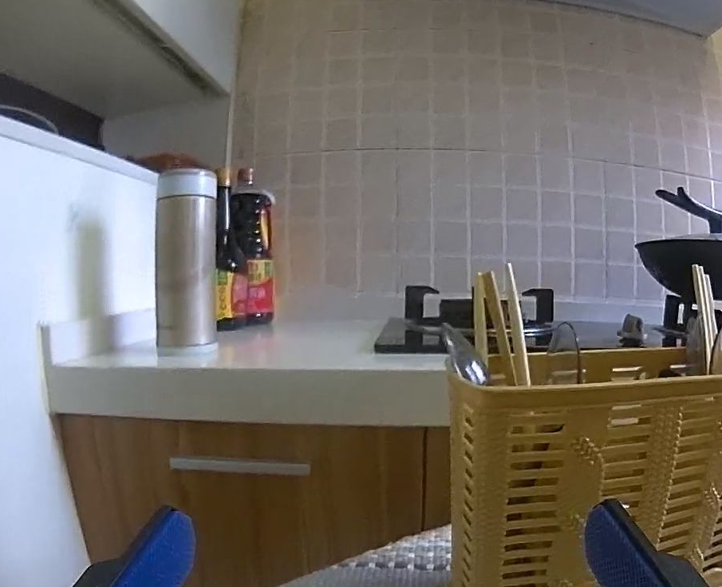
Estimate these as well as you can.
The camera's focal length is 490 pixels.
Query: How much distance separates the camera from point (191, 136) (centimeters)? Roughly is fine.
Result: 102
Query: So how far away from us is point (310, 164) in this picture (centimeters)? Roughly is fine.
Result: 102
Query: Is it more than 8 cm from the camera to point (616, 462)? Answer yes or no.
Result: yes
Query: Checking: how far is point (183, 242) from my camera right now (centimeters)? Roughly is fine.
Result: 50
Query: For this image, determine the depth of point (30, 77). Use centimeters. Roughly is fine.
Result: 73
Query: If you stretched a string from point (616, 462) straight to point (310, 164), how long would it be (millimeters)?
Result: 928
